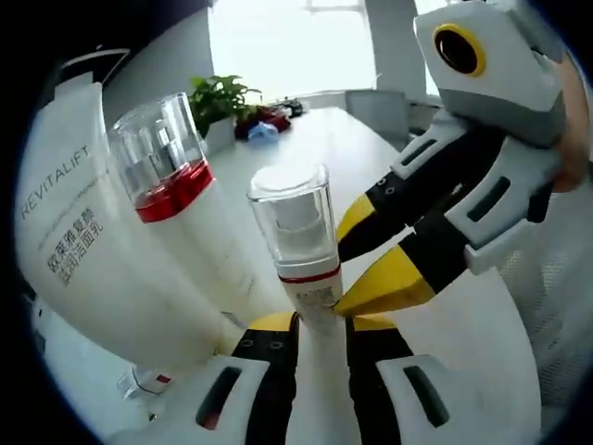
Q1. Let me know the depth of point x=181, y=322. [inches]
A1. 2.5 in

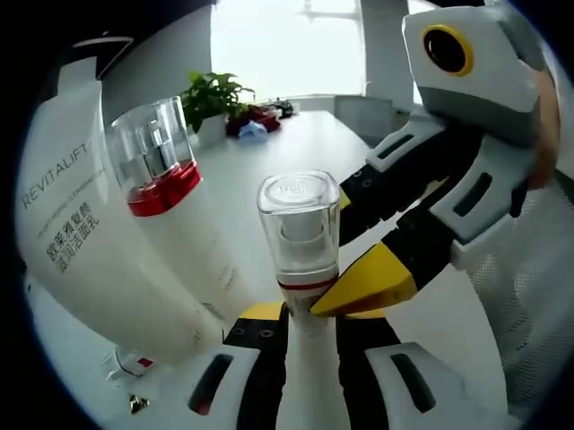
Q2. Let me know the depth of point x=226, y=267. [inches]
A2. 4.4 in

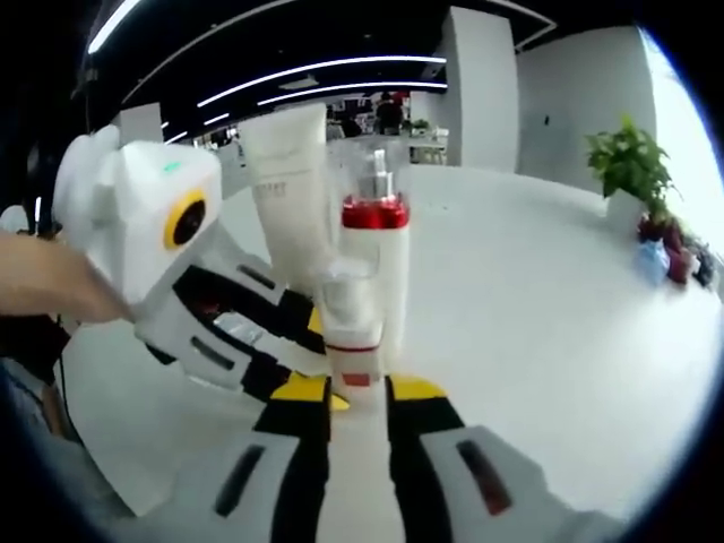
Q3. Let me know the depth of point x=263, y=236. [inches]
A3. 16.2 in

